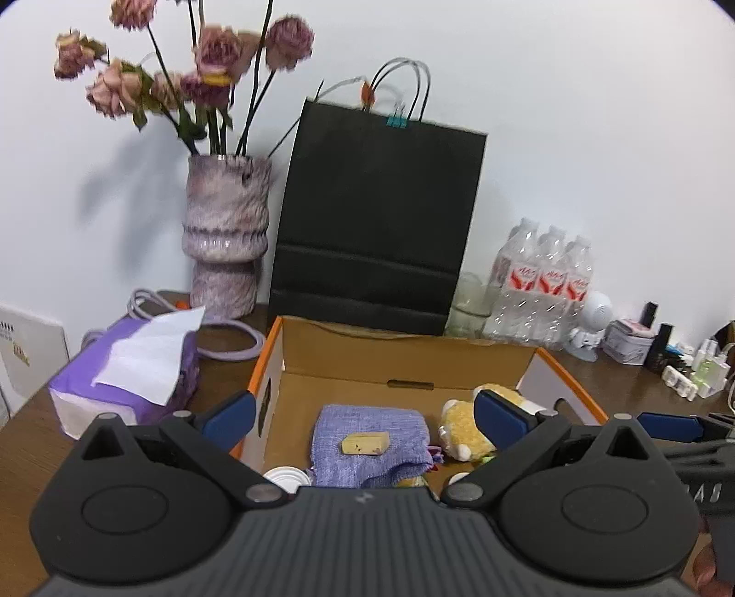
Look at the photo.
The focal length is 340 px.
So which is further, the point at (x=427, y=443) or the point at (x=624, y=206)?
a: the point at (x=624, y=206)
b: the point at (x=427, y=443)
a
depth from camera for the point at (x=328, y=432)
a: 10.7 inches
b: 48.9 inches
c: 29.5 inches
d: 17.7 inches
a
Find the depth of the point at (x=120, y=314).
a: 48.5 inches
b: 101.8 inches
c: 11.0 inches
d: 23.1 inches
d
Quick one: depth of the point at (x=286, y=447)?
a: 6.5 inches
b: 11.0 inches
b
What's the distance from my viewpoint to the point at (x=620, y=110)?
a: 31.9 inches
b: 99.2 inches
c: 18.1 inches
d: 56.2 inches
c
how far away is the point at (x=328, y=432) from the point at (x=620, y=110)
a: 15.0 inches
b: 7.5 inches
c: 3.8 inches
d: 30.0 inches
d
